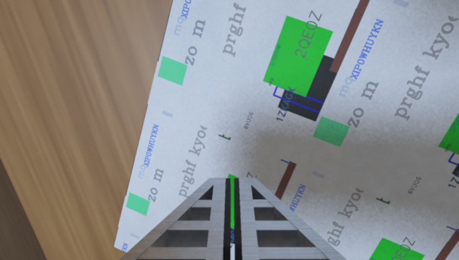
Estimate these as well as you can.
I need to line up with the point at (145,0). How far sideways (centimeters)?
From here, 3.3 centimeters to the left.
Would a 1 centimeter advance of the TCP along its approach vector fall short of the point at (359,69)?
Yep
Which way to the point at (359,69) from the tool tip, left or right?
Right for the point at (359,69).
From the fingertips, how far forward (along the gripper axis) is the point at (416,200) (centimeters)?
Looks like 1.4 centimeters.
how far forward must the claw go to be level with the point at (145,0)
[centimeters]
4.3 centimeters forward.
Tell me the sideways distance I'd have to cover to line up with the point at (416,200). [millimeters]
68 millimeters to the right.
